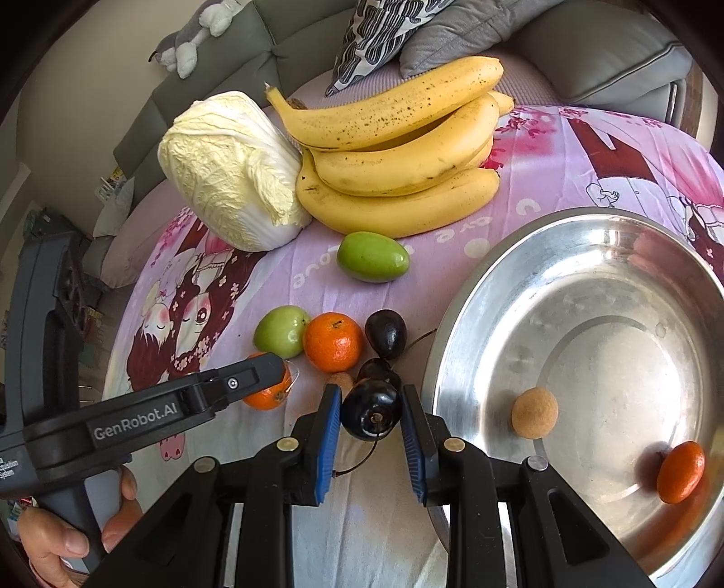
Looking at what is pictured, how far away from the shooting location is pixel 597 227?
125 millimetres

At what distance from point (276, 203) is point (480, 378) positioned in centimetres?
17.6

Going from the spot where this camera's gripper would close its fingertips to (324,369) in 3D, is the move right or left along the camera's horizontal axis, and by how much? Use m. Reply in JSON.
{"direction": "left", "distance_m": 0.029}

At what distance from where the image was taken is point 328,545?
0.14 meters

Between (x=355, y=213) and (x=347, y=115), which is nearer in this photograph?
(x=347, y=115)

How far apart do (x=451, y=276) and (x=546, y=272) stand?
0.218ft

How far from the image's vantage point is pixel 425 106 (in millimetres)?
150

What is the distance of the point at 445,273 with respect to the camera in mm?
187

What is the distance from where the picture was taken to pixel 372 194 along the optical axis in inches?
7.66

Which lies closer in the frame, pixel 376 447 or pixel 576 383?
pixel 576 383

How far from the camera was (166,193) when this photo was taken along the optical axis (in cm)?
84.8

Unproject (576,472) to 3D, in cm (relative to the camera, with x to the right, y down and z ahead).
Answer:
(11.8, 8.7, 10.6)

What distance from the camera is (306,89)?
575 millimetres

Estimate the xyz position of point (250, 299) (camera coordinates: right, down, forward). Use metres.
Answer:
(-0.118, -0.020, 0.263)

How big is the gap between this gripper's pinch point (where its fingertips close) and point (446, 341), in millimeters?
47

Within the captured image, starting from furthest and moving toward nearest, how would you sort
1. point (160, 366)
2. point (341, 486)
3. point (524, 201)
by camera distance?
point (160, 366), point (524, 201), point (341, 486)

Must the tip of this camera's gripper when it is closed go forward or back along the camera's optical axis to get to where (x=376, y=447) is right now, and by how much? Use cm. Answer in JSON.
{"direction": "forward", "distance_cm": 3.2}

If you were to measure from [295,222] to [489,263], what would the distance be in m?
0.18

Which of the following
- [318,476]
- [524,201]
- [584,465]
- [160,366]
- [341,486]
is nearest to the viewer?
[318,476]

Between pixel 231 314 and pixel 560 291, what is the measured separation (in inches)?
11.62

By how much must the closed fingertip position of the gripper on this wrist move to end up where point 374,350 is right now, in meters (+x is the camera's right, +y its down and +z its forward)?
(0.003, -0.017, 0.042)

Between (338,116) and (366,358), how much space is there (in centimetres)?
17.7

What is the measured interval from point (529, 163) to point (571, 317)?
15.3cm

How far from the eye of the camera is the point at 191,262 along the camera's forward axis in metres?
0.35

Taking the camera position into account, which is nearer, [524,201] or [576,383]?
[576,383]

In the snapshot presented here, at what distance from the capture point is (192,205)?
19.0cm

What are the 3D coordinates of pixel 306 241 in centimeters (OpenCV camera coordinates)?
(-5.9, -7.6, 25.9)
